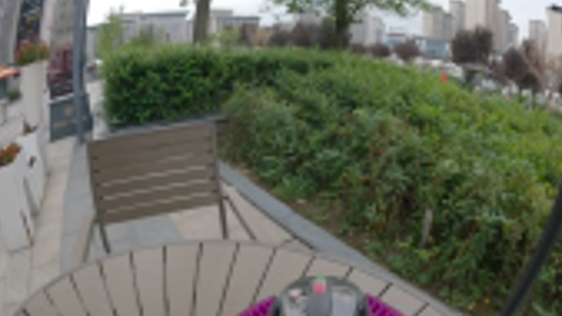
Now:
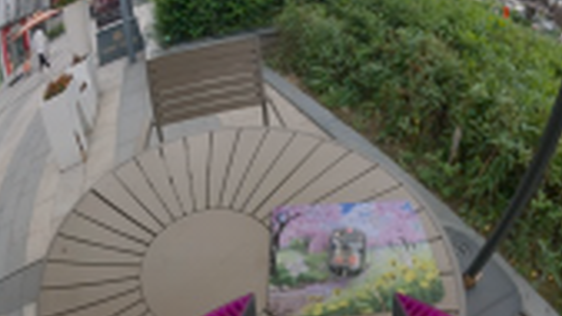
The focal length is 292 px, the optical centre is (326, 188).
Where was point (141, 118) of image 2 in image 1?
[86, 207]
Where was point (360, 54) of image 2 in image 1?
[314, 141]
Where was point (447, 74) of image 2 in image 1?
[410, 154]
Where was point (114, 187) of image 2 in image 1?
[49, 313]
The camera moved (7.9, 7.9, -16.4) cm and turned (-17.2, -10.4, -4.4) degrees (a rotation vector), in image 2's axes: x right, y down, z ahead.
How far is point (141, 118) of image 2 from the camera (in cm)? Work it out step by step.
Same point in image 1: (86, 207)
Lens distortion: too large to triangulate
Estimated depth ≈ 227.6 cm
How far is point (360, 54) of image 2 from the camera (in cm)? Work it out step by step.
Same point in image 1: (314, 141)
Lens distortion: too large to triangulate
Estimated depth ≈ 223.1 cm
